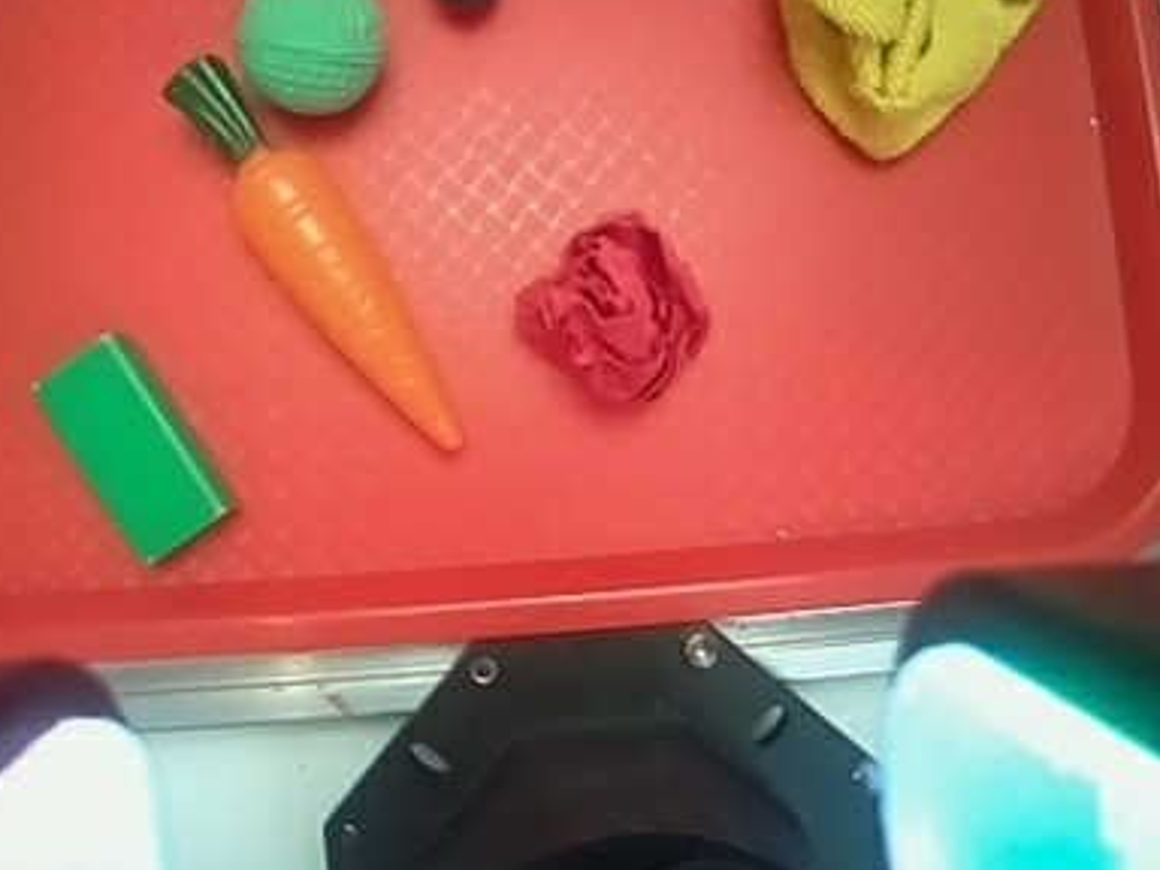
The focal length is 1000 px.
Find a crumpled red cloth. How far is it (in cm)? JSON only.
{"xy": [614, 309], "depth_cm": 24.4}
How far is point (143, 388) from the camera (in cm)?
27.2
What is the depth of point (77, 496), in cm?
27.8
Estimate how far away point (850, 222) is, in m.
0.29
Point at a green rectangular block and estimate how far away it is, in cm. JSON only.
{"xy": [134, 448], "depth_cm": 27.1}
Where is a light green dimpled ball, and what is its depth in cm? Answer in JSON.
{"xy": [312, 37], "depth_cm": 26.1}
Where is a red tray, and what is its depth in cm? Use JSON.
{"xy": [826, 505], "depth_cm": 28.3}
